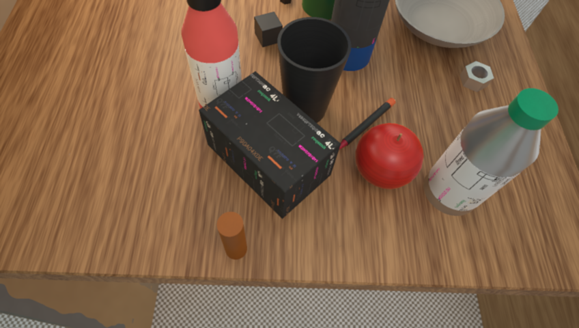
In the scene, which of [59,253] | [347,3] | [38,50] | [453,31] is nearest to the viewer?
[59,253]

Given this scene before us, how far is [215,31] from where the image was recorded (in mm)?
344

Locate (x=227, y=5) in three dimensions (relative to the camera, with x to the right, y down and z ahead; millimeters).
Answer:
(-88, -225, 543)

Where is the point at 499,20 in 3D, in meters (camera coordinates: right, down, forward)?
(0.278, -0.191, 0.508)

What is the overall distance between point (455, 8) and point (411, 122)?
0.221 metres

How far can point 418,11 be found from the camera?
55.1 cm

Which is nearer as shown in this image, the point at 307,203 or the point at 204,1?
the point at 204,1

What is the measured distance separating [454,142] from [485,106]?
0.531 ft

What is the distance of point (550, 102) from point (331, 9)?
1.056ft

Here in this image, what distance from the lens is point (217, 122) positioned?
1.204 ft

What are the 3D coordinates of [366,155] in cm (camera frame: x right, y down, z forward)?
(7.7, -0.8, 38.0)

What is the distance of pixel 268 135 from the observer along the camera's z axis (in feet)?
1.190

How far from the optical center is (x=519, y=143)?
300mm

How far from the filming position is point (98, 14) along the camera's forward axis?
521 millimetres

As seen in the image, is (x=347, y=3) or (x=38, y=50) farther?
(x=38, y=50)

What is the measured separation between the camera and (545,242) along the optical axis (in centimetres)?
39.8

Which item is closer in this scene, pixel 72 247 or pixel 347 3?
pixel 72 247

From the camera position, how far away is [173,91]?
466 millimetres

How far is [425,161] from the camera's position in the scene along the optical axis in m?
0.437

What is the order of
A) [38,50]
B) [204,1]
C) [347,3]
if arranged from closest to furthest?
1. [204,1]
2. [347,3]
3. [38,50]

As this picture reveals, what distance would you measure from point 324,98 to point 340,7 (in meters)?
0.109

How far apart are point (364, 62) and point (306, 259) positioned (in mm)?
263

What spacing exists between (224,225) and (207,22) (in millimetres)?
178
